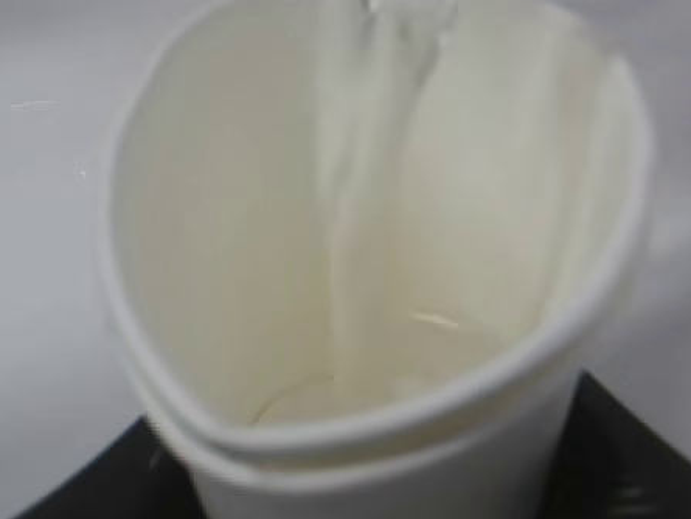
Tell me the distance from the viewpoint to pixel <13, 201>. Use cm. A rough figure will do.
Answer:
29 centimetres
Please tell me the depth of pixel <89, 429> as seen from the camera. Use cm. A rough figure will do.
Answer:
22 centimetres
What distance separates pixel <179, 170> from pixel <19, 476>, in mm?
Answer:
146 millimetres
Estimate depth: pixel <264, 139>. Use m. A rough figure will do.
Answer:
0.11 metres
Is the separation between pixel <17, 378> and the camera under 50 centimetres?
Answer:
Yes
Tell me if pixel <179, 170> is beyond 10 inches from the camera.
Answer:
No
